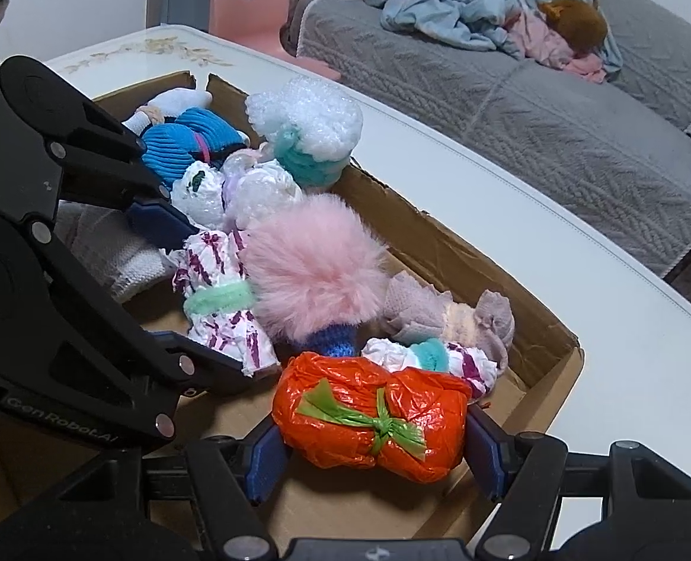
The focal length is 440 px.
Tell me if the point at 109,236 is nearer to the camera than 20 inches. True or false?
True.
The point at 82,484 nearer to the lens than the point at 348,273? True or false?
True.
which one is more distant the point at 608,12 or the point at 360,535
The point at 608,12.
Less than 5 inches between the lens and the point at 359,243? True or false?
False.
